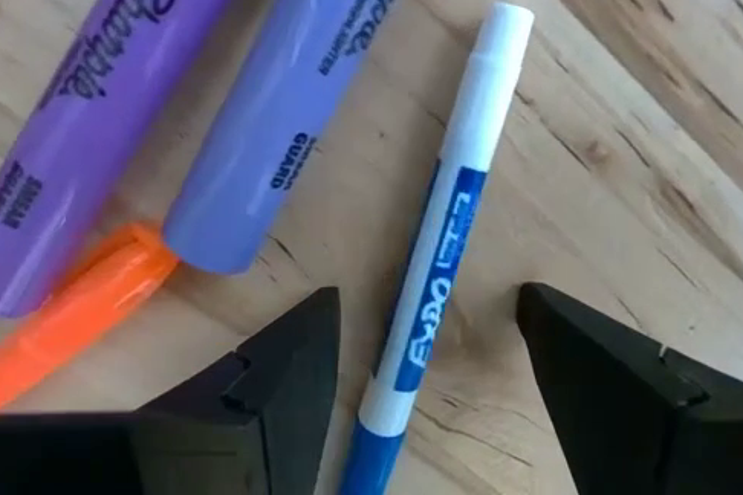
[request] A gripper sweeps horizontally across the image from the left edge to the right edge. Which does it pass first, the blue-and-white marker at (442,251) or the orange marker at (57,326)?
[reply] the orange marker
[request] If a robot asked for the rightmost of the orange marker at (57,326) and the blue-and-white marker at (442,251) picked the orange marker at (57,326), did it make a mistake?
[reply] yes
